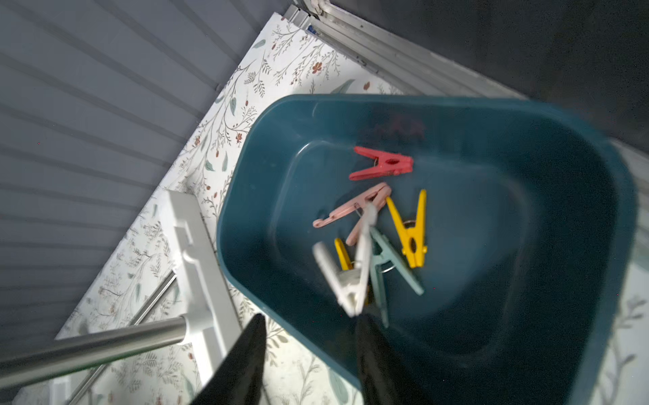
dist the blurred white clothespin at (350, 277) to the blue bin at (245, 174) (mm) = 137
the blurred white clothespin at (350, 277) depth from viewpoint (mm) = 167
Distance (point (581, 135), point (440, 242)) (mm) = 95
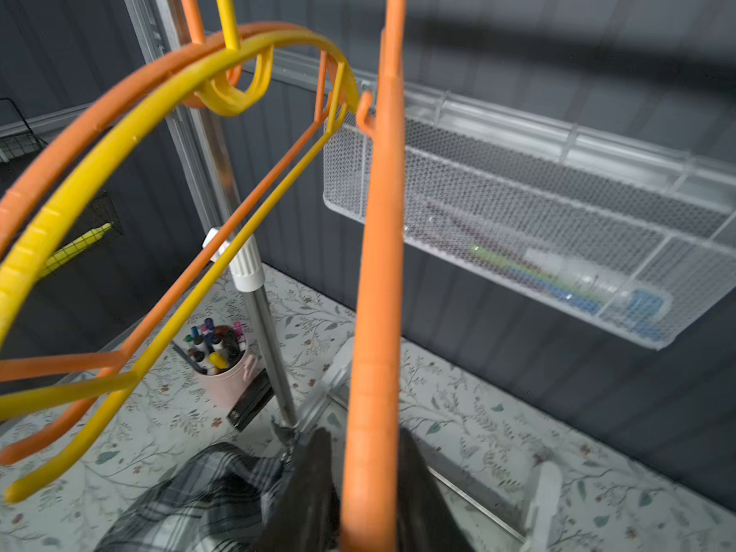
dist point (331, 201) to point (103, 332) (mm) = 619
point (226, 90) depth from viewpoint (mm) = 152
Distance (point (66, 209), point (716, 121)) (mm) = 441
